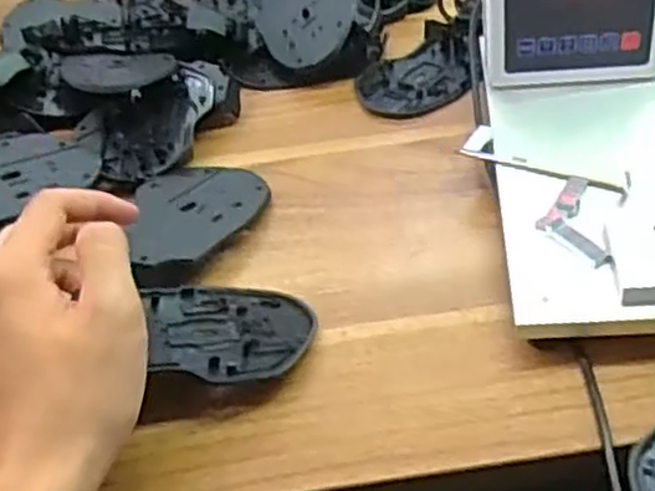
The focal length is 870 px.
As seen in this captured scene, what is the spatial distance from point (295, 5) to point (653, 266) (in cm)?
36.7

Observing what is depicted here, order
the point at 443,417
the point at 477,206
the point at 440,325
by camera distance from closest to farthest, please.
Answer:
1. the point at 443,417
2. the point at 440,325
3. the point at 477,206

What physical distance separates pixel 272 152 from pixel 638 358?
0.269m

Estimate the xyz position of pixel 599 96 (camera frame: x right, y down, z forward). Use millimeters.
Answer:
(171, -94, 535)

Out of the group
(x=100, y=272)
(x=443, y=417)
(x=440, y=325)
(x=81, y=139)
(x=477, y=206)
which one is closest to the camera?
(x=100, y=272)

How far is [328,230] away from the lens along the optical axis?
1.672 ft

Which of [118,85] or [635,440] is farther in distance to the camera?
[118,85]

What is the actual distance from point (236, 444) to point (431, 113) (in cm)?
27.8

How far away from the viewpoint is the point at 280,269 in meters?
0.481

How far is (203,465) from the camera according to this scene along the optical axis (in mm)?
388

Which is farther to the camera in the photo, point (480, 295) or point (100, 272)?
point (480, 295)

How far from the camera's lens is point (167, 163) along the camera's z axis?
1.805 feet

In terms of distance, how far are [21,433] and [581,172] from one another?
1.004ft

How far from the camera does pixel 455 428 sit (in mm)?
388

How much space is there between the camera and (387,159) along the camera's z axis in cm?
54.8

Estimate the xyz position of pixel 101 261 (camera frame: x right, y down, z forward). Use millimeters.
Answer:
(-89, 6, 351)

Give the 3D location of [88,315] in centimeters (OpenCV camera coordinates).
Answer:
(-9.3, 2.7, 34.8)

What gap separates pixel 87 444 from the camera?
341mm

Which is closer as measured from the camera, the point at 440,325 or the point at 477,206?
the point at 440,325

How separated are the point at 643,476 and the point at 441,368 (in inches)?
4.14

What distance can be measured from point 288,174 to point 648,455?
0.282 meters

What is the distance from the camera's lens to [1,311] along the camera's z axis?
14.15 inches

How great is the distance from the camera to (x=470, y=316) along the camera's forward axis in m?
0.436
